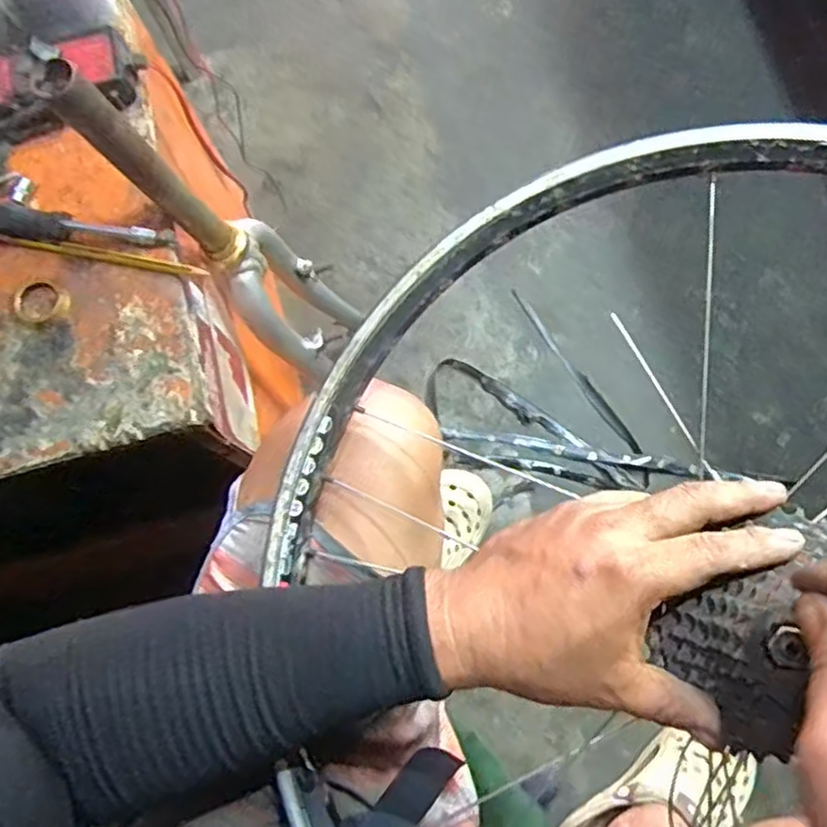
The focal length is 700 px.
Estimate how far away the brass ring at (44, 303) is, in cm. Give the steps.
Opposite edges: (11, 304), (70, 304)
Physical size ≈ 4.4 cm
Apparent size = 70 − 11 = 59 px
Depth = focal length × physical size / apparent size = 700 × 4.4 / 59 = 52.2 cm
